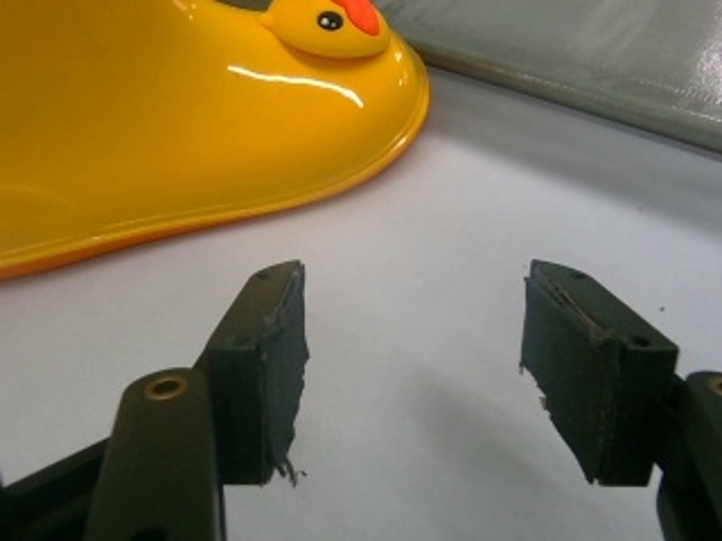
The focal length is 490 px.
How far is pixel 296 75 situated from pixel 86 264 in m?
0.104

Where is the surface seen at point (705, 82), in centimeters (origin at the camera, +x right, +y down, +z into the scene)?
(14.6, -8.0, 20.3)

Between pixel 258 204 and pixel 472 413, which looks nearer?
pixel 472 413

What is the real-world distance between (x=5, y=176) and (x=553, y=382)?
16.6 cm

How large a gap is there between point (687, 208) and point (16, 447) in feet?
0.747

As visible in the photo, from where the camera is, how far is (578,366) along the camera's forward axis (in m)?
0.078

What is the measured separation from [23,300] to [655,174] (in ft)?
0.769

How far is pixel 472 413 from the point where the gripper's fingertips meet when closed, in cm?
4.3

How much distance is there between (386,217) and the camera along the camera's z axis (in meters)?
0.181

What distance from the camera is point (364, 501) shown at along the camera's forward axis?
0.408ft

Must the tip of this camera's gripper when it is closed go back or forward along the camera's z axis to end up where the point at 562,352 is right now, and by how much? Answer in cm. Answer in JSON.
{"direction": "back", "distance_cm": 2.8}

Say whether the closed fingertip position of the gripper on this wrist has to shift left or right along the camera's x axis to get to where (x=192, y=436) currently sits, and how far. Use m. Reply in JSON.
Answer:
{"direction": "left", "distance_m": 0.032}

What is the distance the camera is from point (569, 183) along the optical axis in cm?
18.0

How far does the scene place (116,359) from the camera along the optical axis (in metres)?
0.158

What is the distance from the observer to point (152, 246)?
186 mm

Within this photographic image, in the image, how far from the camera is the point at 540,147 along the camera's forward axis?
194mm

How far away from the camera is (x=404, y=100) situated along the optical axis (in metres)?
0.184

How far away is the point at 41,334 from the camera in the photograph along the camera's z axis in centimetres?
16.8

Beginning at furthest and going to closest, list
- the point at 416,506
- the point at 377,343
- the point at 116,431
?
1. the point at 377,343
2. the point at 416,506
3. the point at 116,431

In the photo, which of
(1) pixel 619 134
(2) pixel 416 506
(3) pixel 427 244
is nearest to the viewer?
(2) pixel 416 506

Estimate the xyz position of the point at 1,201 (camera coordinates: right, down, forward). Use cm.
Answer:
(-11.3, -2.2, 15.6)

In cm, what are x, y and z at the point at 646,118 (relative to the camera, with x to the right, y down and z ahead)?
(11.2, -6.0, 18.9)

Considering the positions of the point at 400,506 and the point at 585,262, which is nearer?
the point at 400,506

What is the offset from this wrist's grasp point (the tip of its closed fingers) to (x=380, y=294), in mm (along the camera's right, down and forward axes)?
(-5, -1, 50)

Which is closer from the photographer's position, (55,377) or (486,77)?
(55,377)

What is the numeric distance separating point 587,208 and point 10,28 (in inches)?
7.34

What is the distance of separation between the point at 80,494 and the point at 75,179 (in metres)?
0.124
